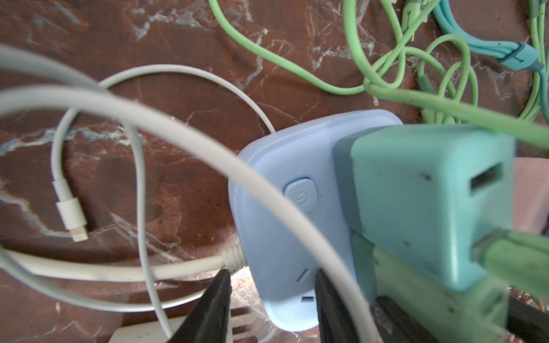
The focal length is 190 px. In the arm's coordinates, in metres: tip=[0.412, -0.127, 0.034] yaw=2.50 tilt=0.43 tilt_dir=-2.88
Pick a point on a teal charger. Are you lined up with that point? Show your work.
Teal charger: at (426, 179)
Spot straight below the gripper: (271, 281)
Gap right in the image: about 0.028 m
Gap up in the image: about 0.053 m
Image right, in the arm's axes = (cos(yaw), sin(yaw)) = (cos(2.50), sin(2.50)) = (-0.801, 0.598)
Image up, in the arm's axes = (-sin(yaw), cos(yaw)) = (-0.598, -0.801)
Move = gap right * image right + gap up * image up = 0.028 * (-0.801, 0.598) + 0.053 * (-0.598, -0.801) = (-0.054, -0.026) m
Target = tip + move = (0.412, -0.127) + (-0.054, -0.026) = (0.358, -0.153) m
Length of the move = sqrt((-0.054)^2 + (-0.026)^2) = 0.060 m
Lined up (within 0.02 m)? 0.060 >= 0.02, so no
